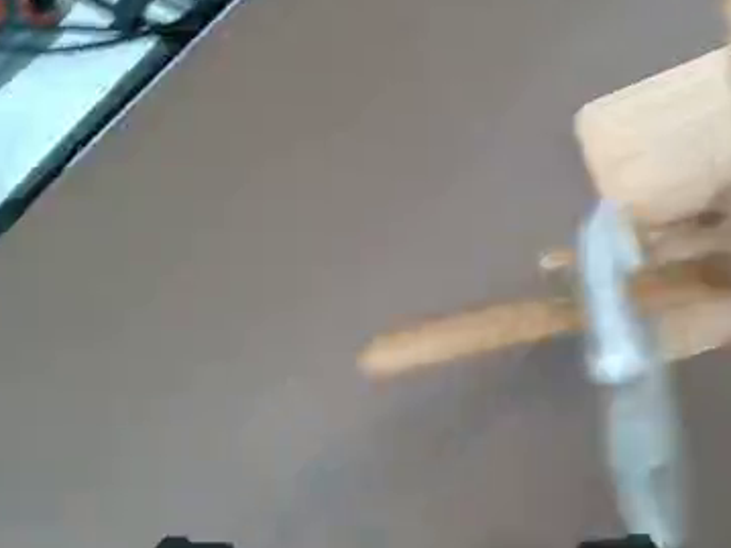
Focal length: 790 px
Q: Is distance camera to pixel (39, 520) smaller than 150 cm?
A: Yes.
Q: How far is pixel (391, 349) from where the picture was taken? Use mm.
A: 163 mm.
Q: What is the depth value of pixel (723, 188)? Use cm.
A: 41.9 cm.
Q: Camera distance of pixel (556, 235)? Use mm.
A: 475 mm.
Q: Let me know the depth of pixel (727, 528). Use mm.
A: 452 mm.
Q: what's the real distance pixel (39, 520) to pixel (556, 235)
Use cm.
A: 51.2 cm.
